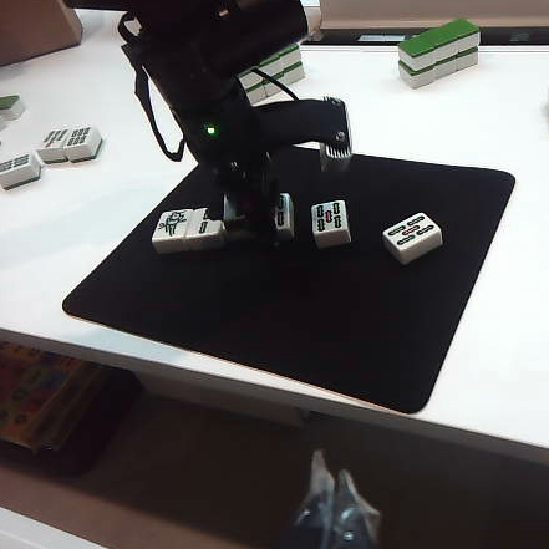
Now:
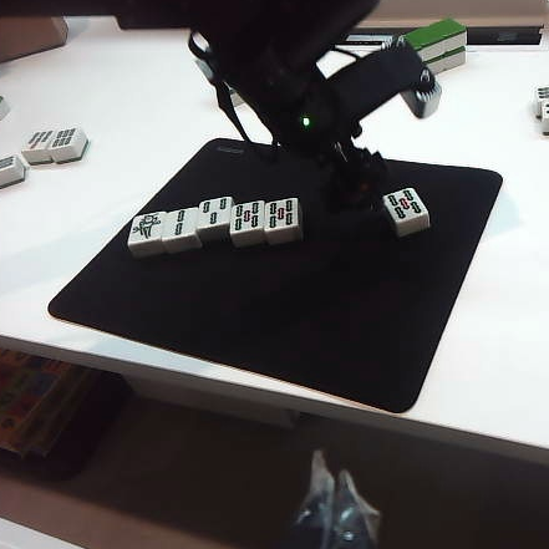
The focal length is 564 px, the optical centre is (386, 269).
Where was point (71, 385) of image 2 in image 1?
[83, 382]
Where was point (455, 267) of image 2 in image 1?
[466, 268]
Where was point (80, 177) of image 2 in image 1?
[94, 175]
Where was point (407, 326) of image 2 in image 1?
[418, 327]
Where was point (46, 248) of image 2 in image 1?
[60, 246]
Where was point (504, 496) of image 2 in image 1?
[513, 498]
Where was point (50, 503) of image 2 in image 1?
[61, 499]
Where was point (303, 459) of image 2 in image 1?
[306, 459]
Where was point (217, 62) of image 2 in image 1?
moved
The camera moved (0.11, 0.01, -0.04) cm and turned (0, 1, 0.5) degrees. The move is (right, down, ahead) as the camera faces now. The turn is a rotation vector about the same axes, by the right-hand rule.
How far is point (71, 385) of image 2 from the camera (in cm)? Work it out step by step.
Same point in image 1: (83, 382)
Lens distortion: small
Corrected for the turn = (83, 382) rotated by (0, -1, -0.5) degrees = (71, 386)
Shift in y = 386 - 385 = 1 px, too small to triangulate
Depth by eye ≈ 128.7 cm
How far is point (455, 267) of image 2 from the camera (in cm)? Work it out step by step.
Same point in image 1: (466, 268)
Lens distortion: small
Corrected for the turn = (466, 268) rotated by (0, -1, -0.5) degrees = (456, 267)
Shift in x = 456 - 455 = 1 px, too small to triangulate
Depth by eye ≈ 49.4 cm
